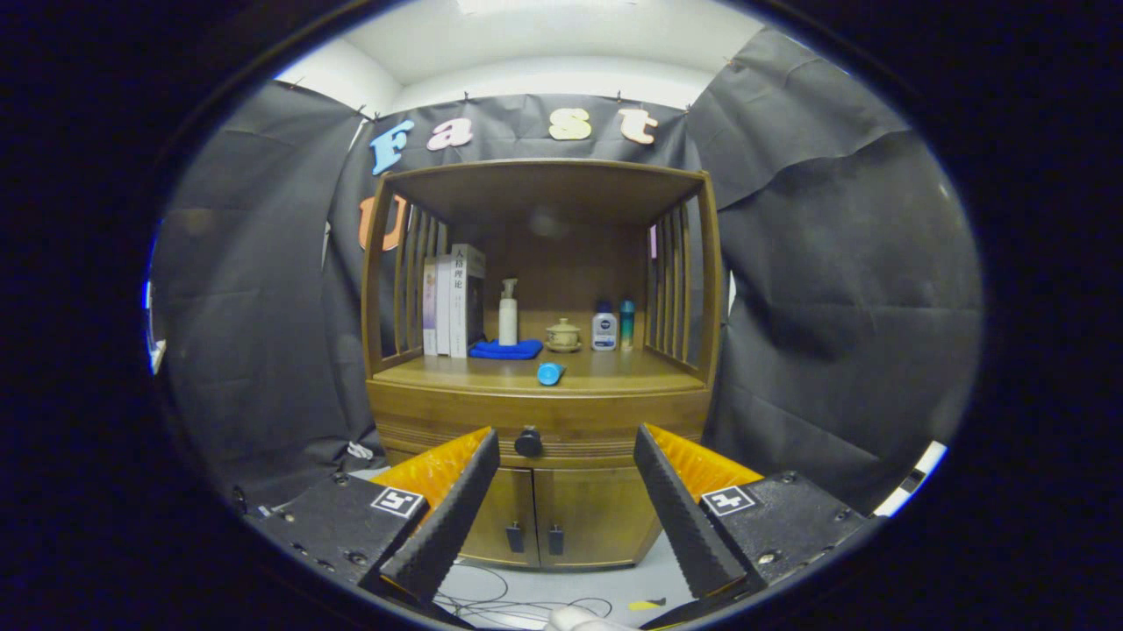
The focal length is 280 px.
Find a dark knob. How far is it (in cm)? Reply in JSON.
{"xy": [528, 443], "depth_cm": 35.4}
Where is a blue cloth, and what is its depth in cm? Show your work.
Location: (489, 351)
Edges: (468, 351), (540, 349)
Size in the image = sqrt((540 - 468)^2 + (351 - 349)^2) = 72 px
Physical size ≈ 16.0 cm
Distance = focal length * physical size / size in the image = 280 * 16.0 / 72 = 62.2 cm
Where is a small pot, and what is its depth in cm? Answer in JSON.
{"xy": [563, 340], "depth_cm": 66.8}
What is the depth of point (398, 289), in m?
0.466
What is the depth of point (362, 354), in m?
1.010
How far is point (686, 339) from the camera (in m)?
0.489
